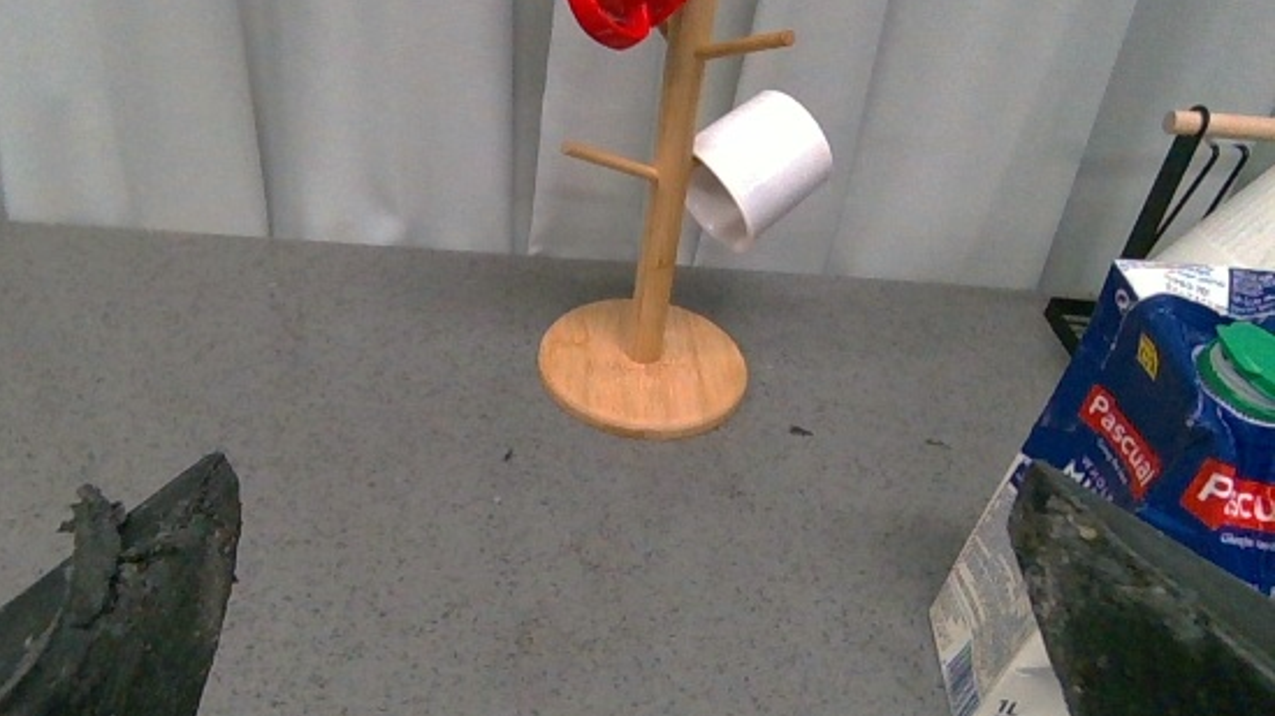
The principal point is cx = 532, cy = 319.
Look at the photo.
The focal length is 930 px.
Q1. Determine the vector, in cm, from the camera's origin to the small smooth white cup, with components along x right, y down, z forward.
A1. (12.3, -8.8, 49.8)

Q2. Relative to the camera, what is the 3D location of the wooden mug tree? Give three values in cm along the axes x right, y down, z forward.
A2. (6.3, 2.8, 57.0)

